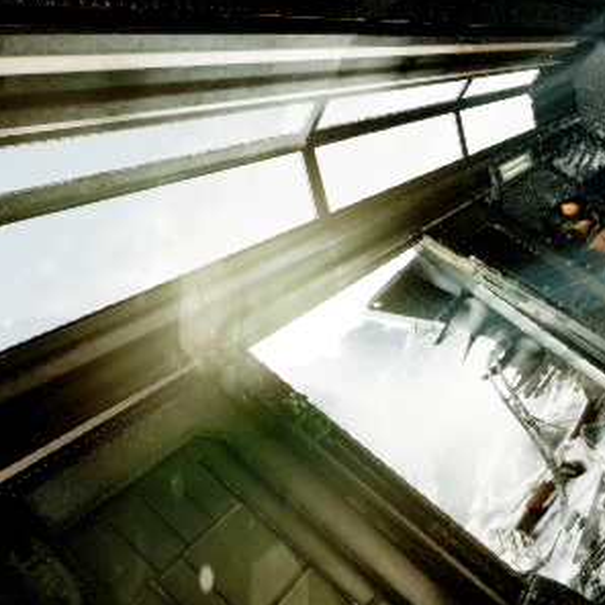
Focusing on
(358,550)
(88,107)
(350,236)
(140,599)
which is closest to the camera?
(140,599)

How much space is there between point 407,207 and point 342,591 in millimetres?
4408

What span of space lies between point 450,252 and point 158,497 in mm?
4383

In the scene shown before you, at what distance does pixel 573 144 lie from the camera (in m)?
13.4

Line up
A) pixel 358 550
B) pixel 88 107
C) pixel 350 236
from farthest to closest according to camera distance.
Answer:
pixel 350 236 > pixel 358 550 > pixel 88 107

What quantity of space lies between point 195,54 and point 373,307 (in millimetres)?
4050

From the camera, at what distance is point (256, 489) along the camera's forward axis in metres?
3.74

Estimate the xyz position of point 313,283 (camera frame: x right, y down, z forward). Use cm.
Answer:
(9, -15, 539)

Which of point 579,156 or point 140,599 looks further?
point 579,156

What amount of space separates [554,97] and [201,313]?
10.6 metres

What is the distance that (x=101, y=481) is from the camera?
11.0ft

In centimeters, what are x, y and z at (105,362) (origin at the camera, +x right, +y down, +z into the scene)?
(-111, 34, 364)

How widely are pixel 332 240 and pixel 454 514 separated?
15575mm

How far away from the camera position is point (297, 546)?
3555mm

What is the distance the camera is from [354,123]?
6104mm

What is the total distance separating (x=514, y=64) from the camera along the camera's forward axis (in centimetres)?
933

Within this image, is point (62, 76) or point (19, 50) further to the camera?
point (62, 76)

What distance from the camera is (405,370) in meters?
24.5

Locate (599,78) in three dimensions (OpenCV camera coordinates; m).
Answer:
(6.12, -4.59, 13.69)

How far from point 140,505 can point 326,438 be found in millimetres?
1193

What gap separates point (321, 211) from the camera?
5.59 m

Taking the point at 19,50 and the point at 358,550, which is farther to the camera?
the point at 358,550

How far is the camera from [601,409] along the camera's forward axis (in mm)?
6863
